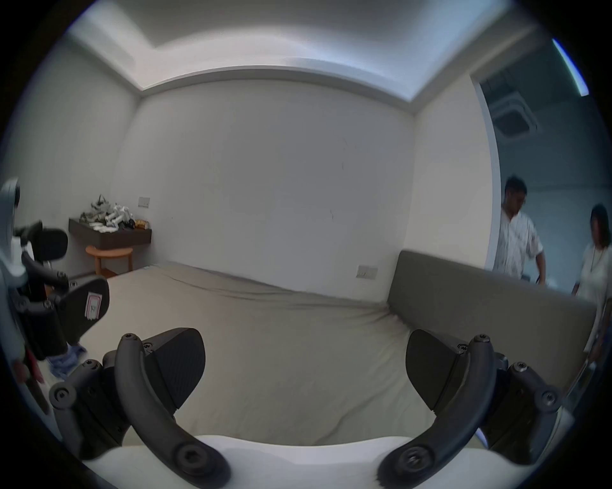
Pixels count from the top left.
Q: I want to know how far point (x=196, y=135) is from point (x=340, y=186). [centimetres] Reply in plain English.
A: Going straight from point (x=196, y=135) to point (x=340, y=186) covers 139.1 cm.
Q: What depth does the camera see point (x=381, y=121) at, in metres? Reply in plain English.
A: In this image, the depth of point (x=381, y=121) is roughly 1.321 m.
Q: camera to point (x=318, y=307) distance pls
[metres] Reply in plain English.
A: The estimated depth of point (x=318, y=307) from the camera is 1.189 m.
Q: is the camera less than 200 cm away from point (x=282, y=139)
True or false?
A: True
